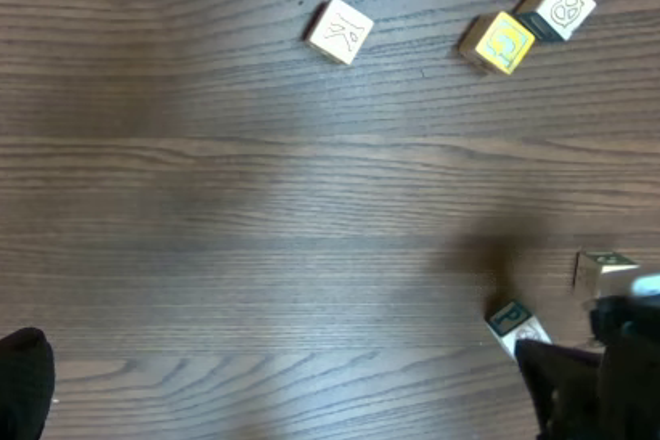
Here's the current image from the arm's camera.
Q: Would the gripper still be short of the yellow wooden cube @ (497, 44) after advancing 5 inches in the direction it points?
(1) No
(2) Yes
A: (2)
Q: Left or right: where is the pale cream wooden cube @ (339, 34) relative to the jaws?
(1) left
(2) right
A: (2)
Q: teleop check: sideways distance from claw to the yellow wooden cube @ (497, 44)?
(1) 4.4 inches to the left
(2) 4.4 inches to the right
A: (2)
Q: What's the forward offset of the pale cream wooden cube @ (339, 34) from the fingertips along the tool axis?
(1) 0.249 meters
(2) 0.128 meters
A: (1)
